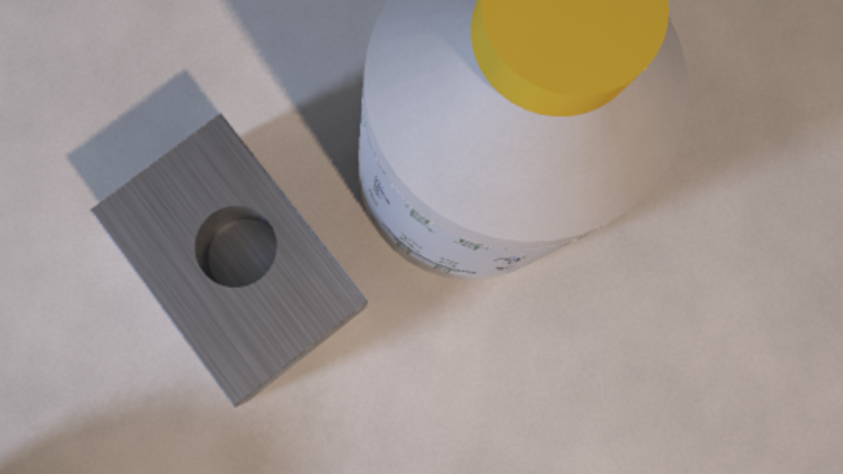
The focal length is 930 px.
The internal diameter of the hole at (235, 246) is 2.2 cm.
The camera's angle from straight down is 9 deg.
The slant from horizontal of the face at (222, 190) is 0 deg.
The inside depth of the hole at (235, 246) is 2.5 cm.
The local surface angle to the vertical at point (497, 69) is 0 deg.
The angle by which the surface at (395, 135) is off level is 53 deg.
